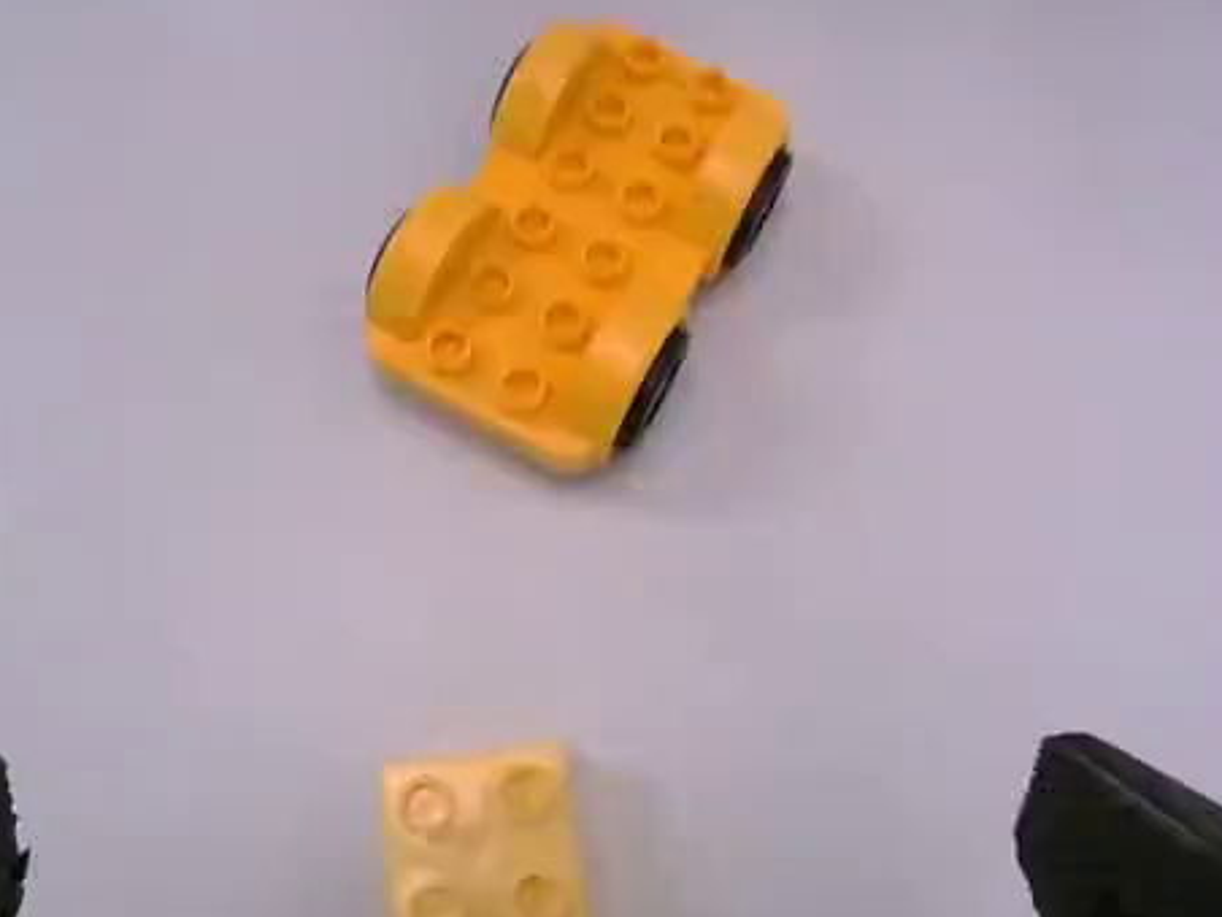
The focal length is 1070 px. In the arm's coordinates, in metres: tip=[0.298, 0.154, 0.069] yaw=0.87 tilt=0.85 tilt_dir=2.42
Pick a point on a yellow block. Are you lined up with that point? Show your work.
Yellow block: pixel (493, 904)
Spot straight below the gripper: (515, 829)
Error right in the image ≈ -0.003 m
Error up in the image ≈ -0.012 m
Image right, in the arm's axes = (cos(yaw), sin(yaw)) = (cos(0.87), sin(0.87)) = (0.645, 0.764)
Image up, in the arm's axes = (-sin(yaw), cos(yaw)) = (-0.764, 0.645)
Move = error right · image right + error up · image up = -0.003 · (0.645, 0.764) + (-0.012) · (-0.764, 0.645) = (0.007, -0.010) m
Target = tip + move = (0.298, 0.154) + (0.007, -0.010) = (0.305, 0.144) m
Length of the move = √(0.007² + (-0.010)²) = 0.012 m
Lined up (within 0.02 m)? 0.012 < 0.02, so yes
